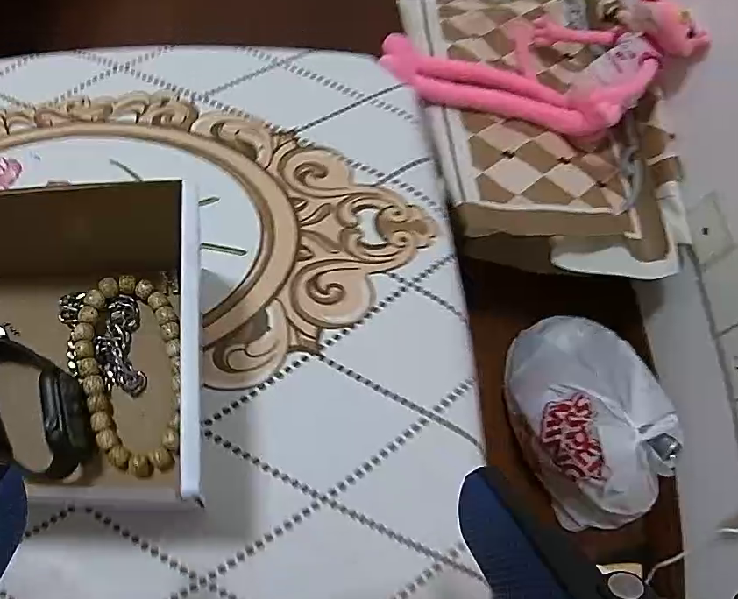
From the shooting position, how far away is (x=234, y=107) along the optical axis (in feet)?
1.032

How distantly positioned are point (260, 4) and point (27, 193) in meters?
1.086

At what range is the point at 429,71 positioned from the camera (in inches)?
27.68

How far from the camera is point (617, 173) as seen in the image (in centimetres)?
72.3

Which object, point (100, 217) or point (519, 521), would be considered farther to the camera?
point (100, 217)

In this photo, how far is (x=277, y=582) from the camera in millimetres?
206

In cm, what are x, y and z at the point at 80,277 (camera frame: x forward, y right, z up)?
(24.0, -14.2, 1.2)

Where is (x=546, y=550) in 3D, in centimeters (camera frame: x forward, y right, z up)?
(8.5, 3.3, -4.3)

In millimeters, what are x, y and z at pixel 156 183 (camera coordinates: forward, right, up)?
(197, -82, 47)

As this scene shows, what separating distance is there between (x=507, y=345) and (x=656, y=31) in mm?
513

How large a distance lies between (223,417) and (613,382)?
0.571 metres

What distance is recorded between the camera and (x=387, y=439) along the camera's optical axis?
0.246 metres

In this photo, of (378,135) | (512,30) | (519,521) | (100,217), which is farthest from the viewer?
(512,30)

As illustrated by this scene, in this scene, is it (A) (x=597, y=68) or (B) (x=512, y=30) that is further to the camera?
(B) (x=512, y=30)

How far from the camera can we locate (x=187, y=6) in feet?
3.365

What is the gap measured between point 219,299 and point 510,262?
1.852 ft

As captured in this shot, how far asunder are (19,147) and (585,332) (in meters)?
0.697

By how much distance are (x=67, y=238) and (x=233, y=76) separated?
6.74 inches

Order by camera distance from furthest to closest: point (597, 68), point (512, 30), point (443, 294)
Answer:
point (512, 30), point (597, 68), point (443, 294)

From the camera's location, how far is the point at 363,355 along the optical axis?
0.857ft

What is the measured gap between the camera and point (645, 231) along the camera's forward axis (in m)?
0.687

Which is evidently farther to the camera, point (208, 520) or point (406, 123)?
point (406, 123)

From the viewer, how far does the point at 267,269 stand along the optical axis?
27.0 cm
